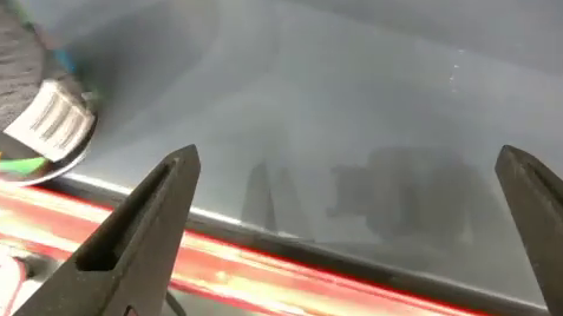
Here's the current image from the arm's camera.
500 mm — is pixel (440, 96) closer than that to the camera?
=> Yes.
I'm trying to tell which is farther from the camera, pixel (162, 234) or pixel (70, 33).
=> Pixel (70, 33).
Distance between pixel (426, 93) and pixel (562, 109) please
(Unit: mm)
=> 84 mm.
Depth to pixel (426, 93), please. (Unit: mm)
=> 218 mm.
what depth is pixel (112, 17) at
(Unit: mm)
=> 234 mm.
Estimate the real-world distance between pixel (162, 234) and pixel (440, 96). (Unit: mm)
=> 179 mm.
